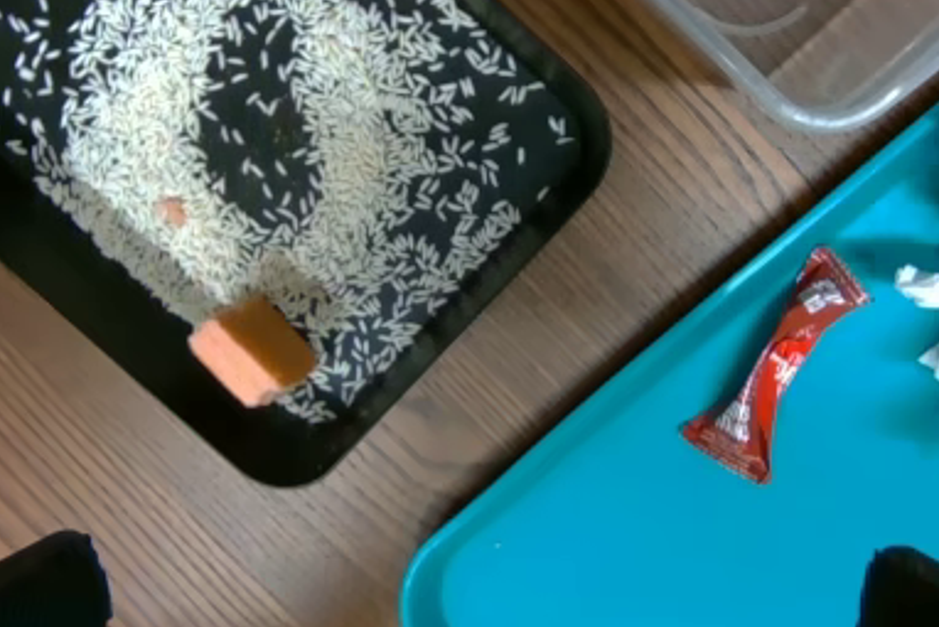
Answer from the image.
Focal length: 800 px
Prompt: Can you tell me if the orange cube seen at 249,345 is right or left of the small red packet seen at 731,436 in this shot?
a. right
b. left
Response: b

Prompt: Does moving the gripper forward 8 centimetres result in the fingertips passing the small red packet?
a. Yes
b. No
Response: b

Prompt: After a forward step of 32 centimetres, would the gripper's fingertips sit short of the orange cube seen at 249,345?
a. Yes
b. No
Response: b

